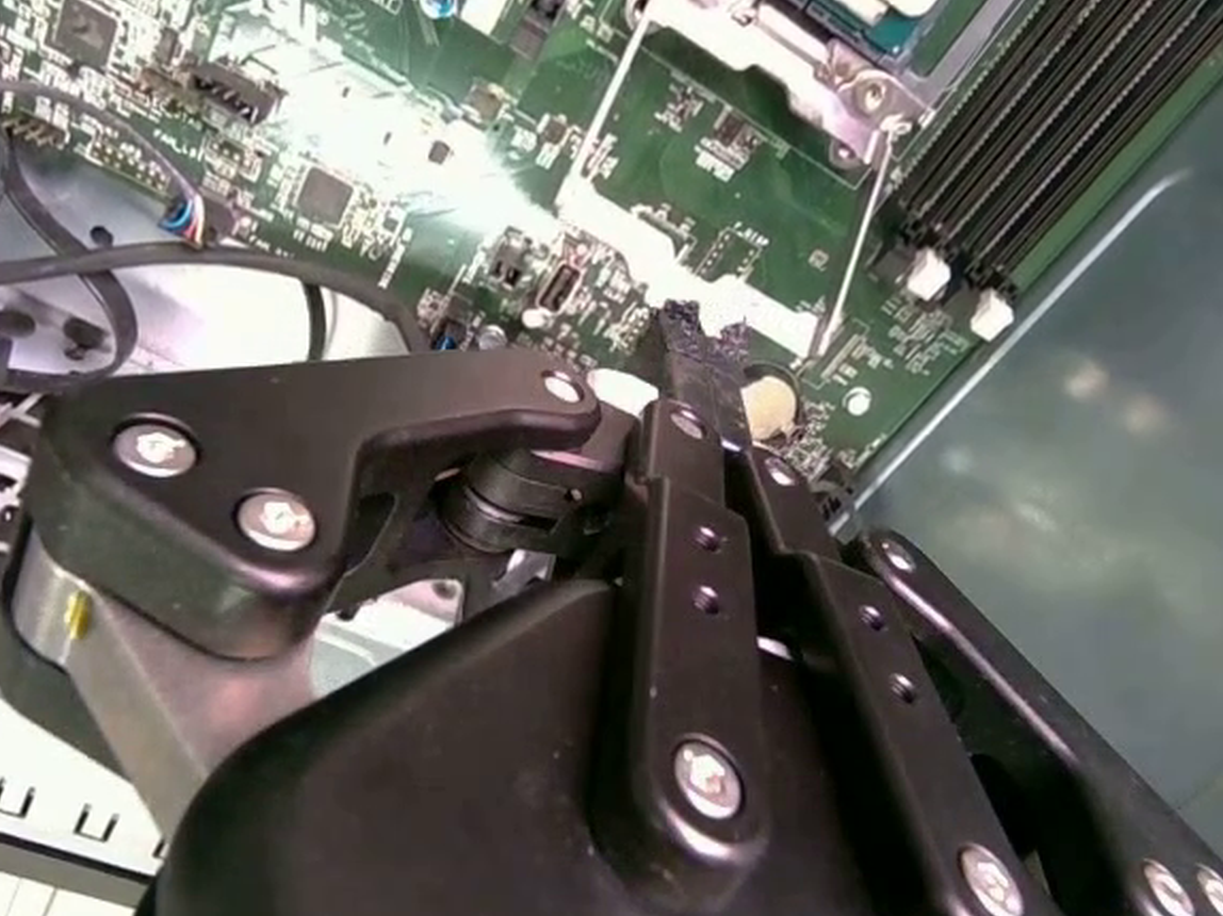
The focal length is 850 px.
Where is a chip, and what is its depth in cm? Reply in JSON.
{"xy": [84, 35], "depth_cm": 18.3}
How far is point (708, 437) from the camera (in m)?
0.122
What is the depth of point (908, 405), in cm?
23.5
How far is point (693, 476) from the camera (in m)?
0.109
